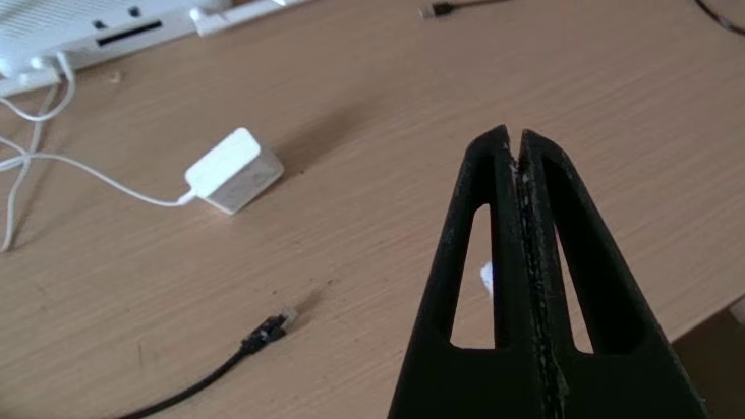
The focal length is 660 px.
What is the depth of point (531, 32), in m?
0.63
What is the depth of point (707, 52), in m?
0.64
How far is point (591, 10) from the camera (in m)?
0.65
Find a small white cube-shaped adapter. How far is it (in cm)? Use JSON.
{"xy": [236, 172], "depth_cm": 46.5}
